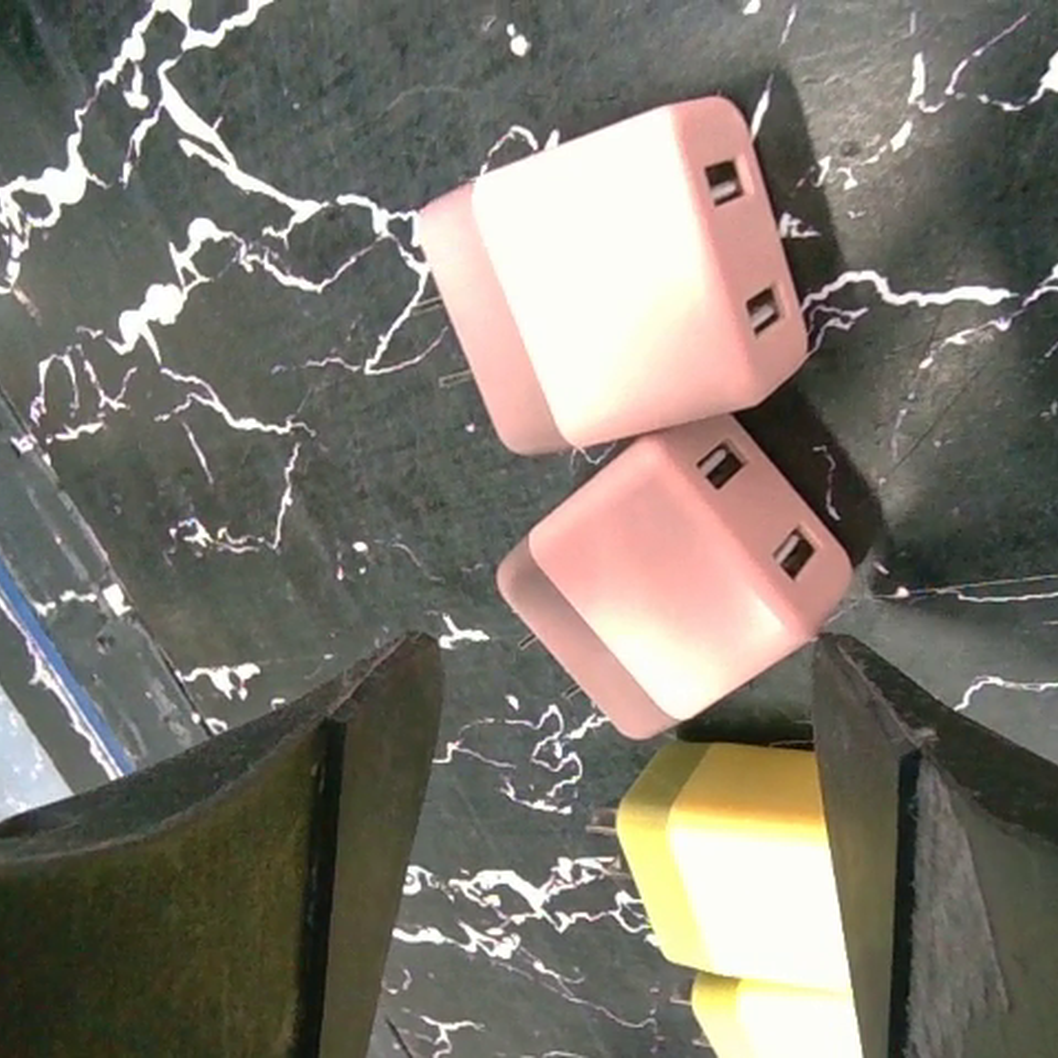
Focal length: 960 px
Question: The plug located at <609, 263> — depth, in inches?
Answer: 5.1in

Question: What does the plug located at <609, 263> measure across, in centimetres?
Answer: 4.9cm

